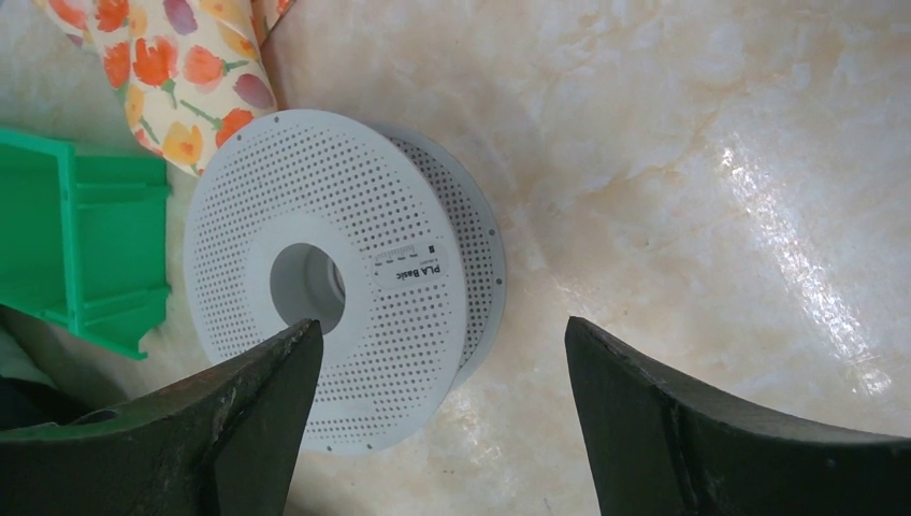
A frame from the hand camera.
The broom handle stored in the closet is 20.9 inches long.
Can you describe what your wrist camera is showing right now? A grey plastic spool with many small holes in its flanges lies on a shiny beige marbled surface, between two dark gripper fingers. To its left are a green plastic container and some cream fabric with a floral print.
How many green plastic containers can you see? Just one.
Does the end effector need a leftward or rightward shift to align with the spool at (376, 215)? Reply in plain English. From what I can see, left.
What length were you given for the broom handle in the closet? The broom handle in the closet is 20.9 inches long.
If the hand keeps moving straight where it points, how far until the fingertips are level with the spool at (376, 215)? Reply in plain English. The spool at (376, 215): 9.1 cm.
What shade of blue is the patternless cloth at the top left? It isn't blue or plain; it's cream with orange, yellow and purple flowers.
